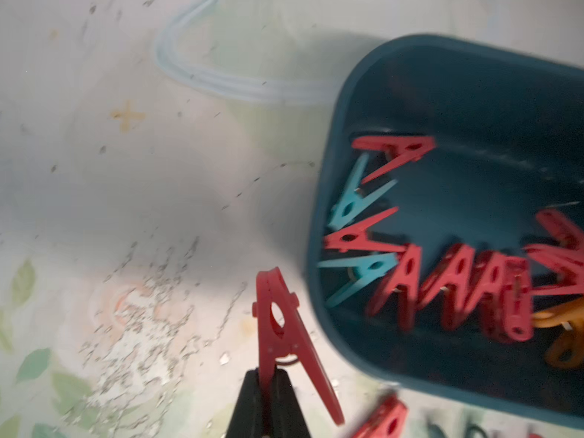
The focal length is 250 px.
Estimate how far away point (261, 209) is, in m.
0.183
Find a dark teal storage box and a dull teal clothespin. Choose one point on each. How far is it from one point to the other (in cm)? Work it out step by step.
Dark teal storage box: pixel (527, 121), depth ~ 15.9 cm
Dull teal clothespin: pixel (371, 267), depth ~ 17.6 cm
Gap in the image plane ~ 12.9 cm
Depth gap = 17.6 - 15.9 = 1.7 cm
Total distance = sqrt(gap in the image plane**2 + depth gap**2) = sqrt(12.9**2 + 1.7**2) = 13.0 cm
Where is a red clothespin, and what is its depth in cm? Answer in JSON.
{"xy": [281, 341], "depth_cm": 9.1}
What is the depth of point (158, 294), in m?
0.177
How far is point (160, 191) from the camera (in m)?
0.182
